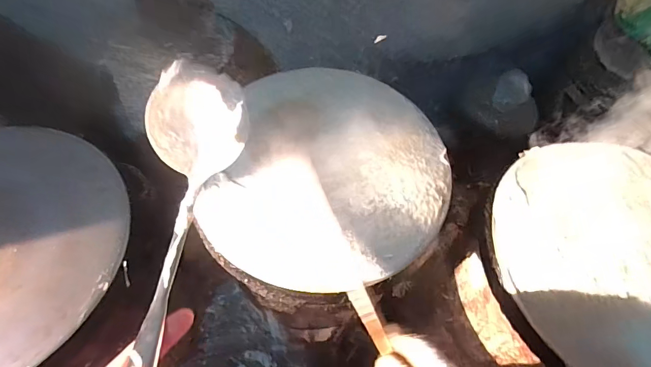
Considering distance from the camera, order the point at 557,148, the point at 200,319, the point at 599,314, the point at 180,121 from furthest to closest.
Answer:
the point at 200,319, the point at 557,148, the point at 599,314, the point at 180,121

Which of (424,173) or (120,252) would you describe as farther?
(424,173)

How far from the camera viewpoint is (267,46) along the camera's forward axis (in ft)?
3.78

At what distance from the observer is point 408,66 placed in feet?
4.47

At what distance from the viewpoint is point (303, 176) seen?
0.56 m

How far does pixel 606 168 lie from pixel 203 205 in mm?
597

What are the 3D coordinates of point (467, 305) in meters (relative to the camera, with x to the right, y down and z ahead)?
(0.239, 0.205, 0.675)

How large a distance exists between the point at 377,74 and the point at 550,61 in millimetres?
639

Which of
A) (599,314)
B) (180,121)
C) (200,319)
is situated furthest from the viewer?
(200,319)

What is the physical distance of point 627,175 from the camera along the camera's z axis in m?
0.61

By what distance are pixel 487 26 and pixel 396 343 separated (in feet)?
3.97

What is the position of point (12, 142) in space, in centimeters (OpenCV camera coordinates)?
(-47.2, -6.2, 60.6)

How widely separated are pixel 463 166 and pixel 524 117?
0.938 ft

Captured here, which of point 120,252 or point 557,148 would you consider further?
point 557,148

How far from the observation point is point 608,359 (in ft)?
1.60

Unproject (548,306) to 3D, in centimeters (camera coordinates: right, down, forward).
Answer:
(28.2, 15.6, 50.9)

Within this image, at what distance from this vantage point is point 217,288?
0.96 meters

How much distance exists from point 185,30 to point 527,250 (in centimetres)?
81.3

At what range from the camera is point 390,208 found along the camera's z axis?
1.854ft

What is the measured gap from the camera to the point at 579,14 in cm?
132.3

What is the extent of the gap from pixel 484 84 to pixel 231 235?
1266 mm

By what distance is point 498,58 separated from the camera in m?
1.42
